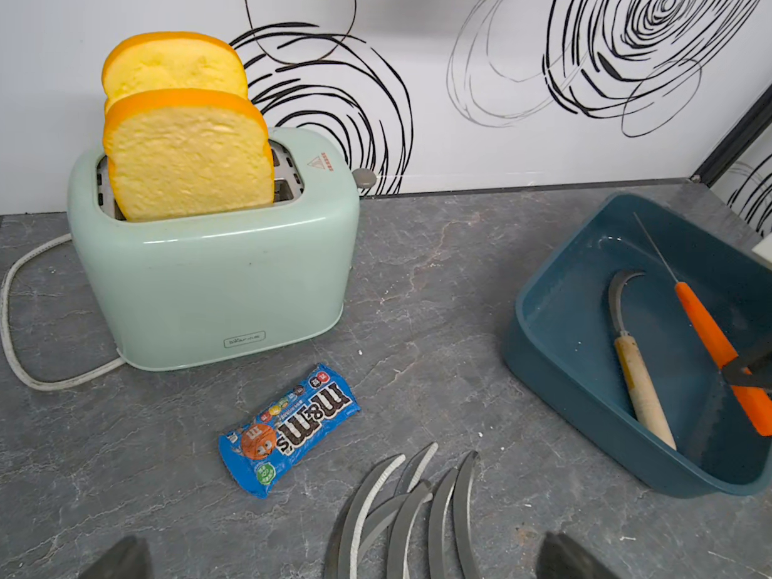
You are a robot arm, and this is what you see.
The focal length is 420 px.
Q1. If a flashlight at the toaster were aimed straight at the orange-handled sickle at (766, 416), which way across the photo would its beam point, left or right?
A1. right

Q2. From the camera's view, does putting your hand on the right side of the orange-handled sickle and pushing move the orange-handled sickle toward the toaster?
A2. yes

